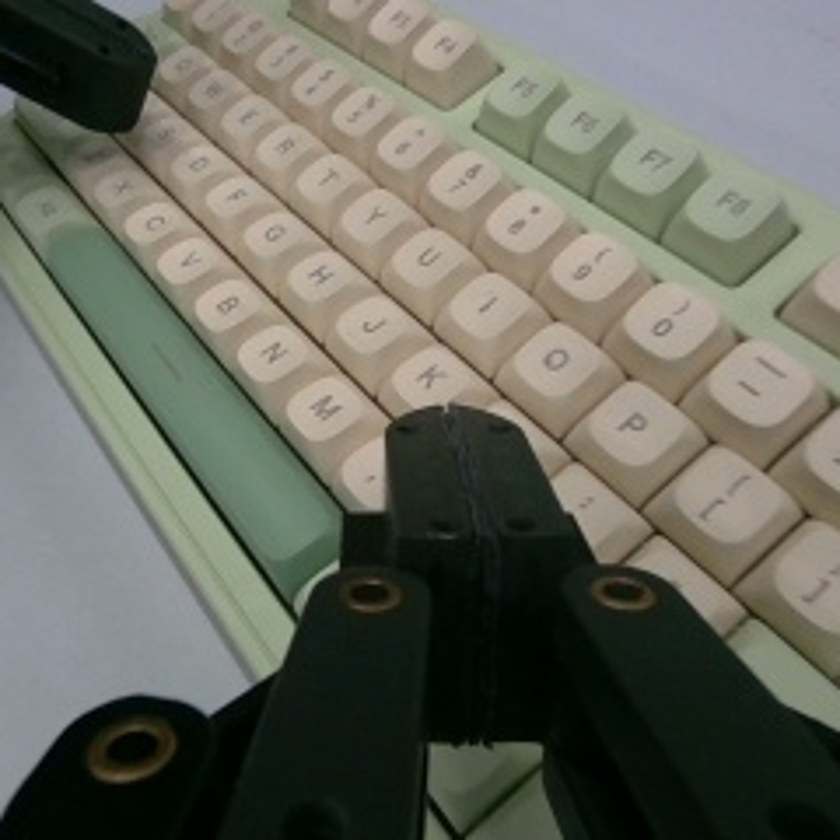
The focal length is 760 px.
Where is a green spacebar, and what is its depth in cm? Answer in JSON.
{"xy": [281, 512], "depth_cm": 13.9}
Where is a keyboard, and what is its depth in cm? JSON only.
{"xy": [393, 225], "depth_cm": 16.8}
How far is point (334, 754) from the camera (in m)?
0.050
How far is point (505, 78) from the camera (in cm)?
17.8
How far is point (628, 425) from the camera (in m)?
0.132
